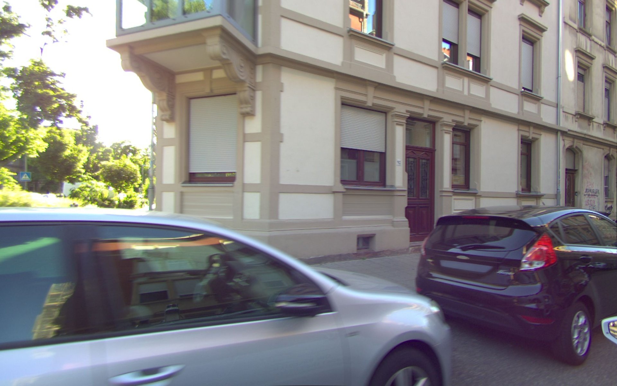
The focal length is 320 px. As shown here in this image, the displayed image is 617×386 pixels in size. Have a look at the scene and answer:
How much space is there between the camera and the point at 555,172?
12.2m

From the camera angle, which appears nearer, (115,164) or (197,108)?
(197,108)

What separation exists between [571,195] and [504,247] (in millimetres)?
13703

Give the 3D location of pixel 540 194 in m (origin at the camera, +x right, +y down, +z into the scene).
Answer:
(8.49, -0.03, 11.69)

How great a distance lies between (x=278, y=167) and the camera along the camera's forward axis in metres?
6.21

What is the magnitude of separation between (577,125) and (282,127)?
541 inches

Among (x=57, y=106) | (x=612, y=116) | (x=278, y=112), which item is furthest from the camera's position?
(x=612, y=116)

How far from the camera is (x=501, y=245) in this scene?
10.2ft

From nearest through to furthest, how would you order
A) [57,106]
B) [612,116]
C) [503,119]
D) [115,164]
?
[503,119] → [57,106] → [612,116] → [115,164]

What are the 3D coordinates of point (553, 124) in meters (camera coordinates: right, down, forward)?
(9.03, -2.55, 11.75)

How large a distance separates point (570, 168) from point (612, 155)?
14.6ft

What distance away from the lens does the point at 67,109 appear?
14.8 meters

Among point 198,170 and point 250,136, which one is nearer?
point 250,136

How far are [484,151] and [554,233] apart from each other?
7.34m

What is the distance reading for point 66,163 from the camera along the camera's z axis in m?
26.3

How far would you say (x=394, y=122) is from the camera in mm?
7703

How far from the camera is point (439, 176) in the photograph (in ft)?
28.4

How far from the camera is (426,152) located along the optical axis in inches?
341

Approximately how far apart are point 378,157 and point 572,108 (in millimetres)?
10506

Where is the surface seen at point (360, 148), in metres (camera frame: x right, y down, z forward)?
(1.17, -1.08, 7.54)

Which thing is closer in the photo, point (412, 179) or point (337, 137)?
point (337, 137)

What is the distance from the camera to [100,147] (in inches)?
1457

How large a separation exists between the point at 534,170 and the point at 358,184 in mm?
8223
